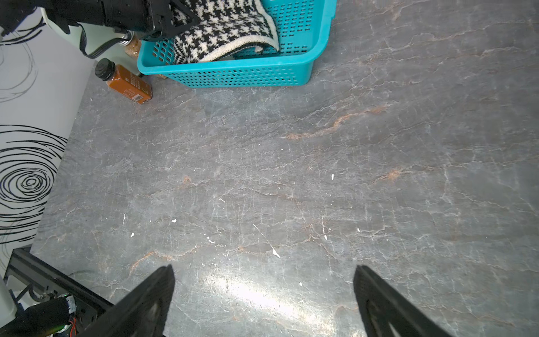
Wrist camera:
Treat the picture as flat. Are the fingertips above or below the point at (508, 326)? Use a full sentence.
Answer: The fingertips appear above the point at (508, 326) in the picture.
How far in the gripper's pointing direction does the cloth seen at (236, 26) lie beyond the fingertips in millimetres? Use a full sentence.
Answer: Along where the gripper points, the separation between its tips and the cloth is 363 millimeters.
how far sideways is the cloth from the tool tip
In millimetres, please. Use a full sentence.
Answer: Taken left-right from the claw, the cloth is located 55 millimeters left.
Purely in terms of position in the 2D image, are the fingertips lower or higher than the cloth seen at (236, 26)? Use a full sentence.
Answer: The fingertips are lower in the 2D image.
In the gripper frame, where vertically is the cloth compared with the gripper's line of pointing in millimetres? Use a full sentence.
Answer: In the gripper frame, the vertical correction needed to align with the cloth is 152 millimeters up.
